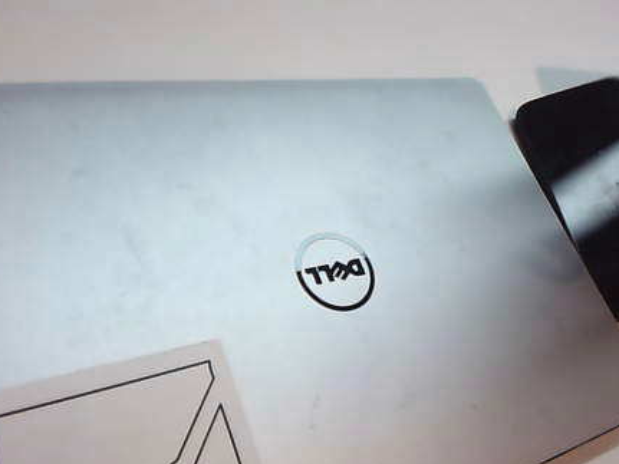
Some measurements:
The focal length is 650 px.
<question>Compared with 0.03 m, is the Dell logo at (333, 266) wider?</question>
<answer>Yes</answer>
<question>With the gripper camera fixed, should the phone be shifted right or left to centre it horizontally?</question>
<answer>Left</answer>
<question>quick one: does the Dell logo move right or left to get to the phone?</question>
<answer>Right</answer>
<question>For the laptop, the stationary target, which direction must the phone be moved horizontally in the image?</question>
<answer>Left</answer>
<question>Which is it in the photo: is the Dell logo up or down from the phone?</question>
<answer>Down</answer>
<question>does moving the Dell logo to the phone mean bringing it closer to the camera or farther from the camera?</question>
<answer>Farther</answer>
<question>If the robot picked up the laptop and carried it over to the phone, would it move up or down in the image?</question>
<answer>Up</answer>
